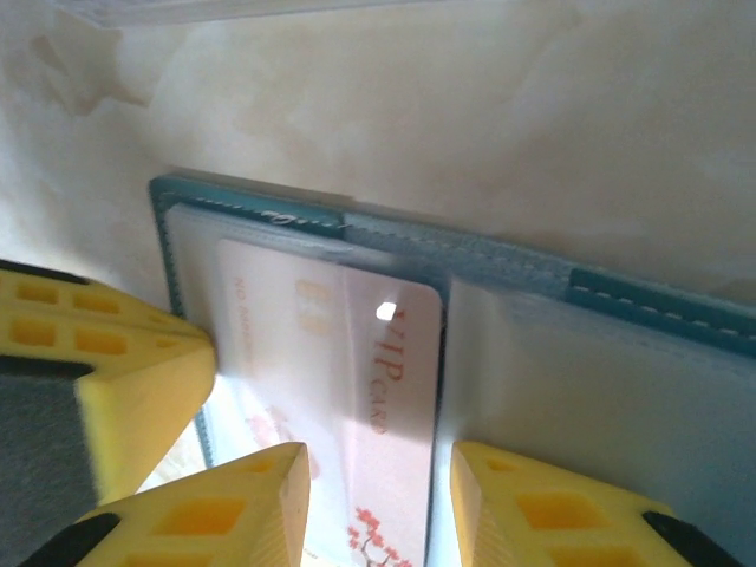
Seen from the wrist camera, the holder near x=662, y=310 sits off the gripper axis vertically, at 4.0 cm up.
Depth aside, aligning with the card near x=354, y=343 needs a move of 0.5 cm left and 1.9 cm up.
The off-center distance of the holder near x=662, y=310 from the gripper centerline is 4.1 cm right.
